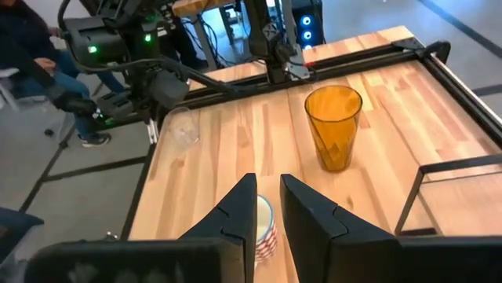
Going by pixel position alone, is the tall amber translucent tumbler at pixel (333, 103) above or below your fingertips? above
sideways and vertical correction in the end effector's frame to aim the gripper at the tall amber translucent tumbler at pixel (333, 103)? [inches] right: 5.5 inches, then down: 1.7 inches
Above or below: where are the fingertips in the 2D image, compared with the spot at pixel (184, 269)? above
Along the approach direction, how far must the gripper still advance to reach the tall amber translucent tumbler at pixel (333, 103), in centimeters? 35.7 centimeters
